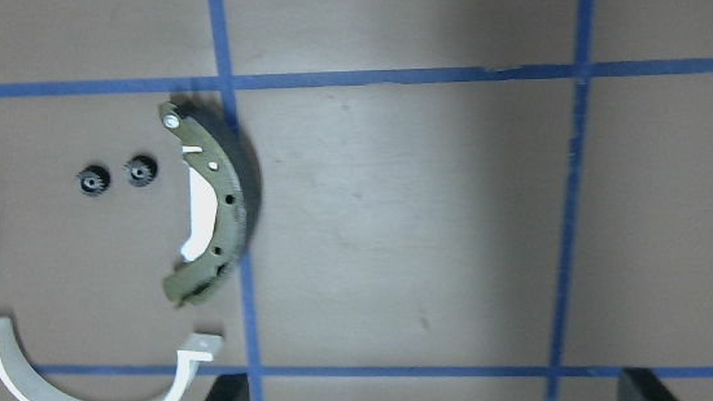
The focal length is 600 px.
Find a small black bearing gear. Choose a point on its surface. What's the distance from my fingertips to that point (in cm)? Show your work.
Where the fingertips would meet: at (429, 383), depth ≈ 16.0 cm
Small black bearing gear: at (141, 170), depth ≈ 46.8 cm
Forward = object depth − fingertip depth = 46.8 − 16.0 = 30.8 cm
Right of the fingertips ≈ -20.0 cm
Down from the fingertips ≈ -5.5 cm
Straight-line distance = √(forward² + right² + down²) = √(30.8² + (-20.0)² + (-5.5)²) = 37.1 cm
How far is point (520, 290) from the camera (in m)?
0.492
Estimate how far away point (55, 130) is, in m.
0.471
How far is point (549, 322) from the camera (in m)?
0.499
